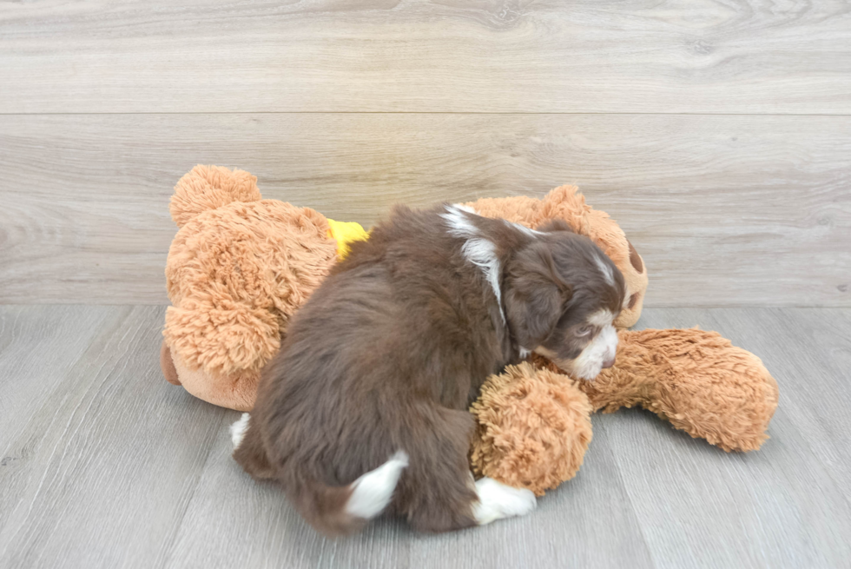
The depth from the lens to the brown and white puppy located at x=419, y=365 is 0.471 m.
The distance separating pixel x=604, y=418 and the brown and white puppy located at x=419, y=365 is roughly 0.200 m.
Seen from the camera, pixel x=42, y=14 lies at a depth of 0.630 m.
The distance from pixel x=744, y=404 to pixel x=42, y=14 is 0.647 m.
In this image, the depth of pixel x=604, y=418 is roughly 0.594 m.
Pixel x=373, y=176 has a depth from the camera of 0.679 m.
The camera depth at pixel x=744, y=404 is 0.537 m.
